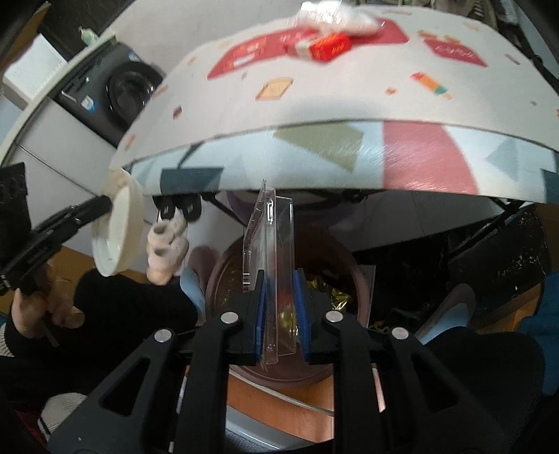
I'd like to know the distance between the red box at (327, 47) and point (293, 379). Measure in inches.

~18.1 inches

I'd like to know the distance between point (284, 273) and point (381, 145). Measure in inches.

~5.1 inches

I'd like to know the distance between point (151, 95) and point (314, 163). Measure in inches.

~51.7 inches

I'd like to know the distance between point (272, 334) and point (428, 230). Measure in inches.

~24.8 inches

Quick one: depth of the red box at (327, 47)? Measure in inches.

7.9 inches.

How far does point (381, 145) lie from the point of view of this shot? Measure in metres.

Estimated at 0.154 metres.

